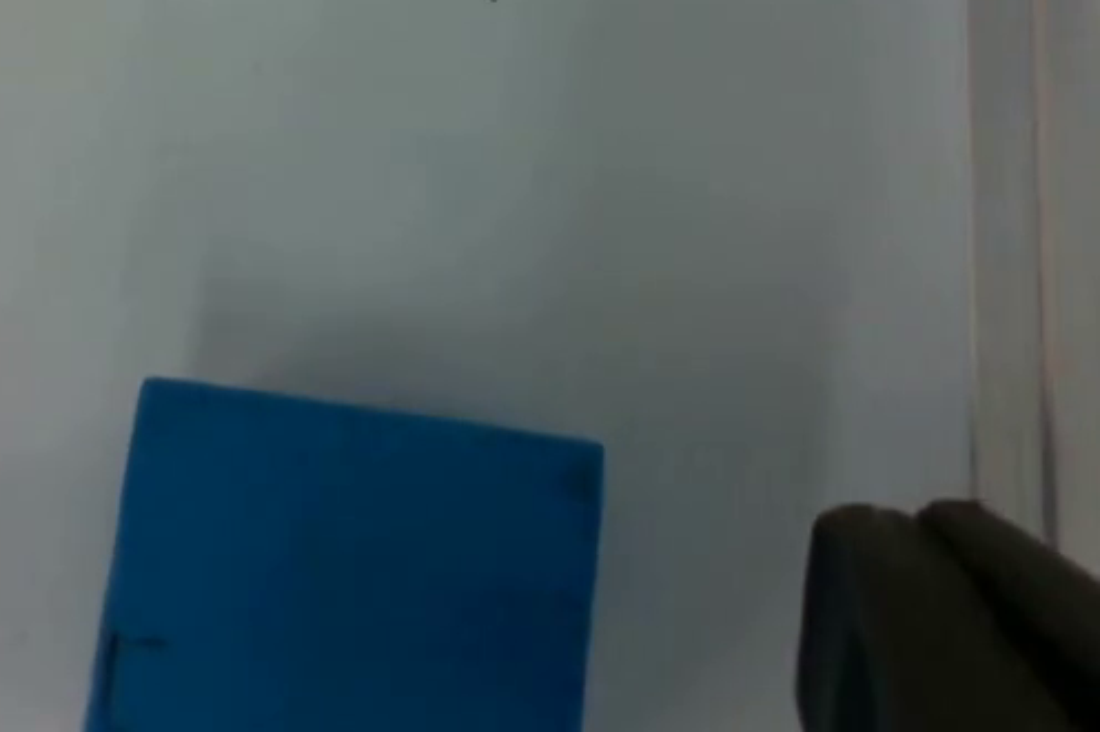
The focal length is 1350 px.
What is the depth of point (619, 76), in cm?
20.3
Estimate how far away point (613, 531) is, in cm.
19.0
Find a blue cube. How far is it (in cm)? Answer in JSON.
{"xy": [333, 566], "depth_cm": 13.9}
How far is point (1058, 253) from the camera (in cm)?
19.7
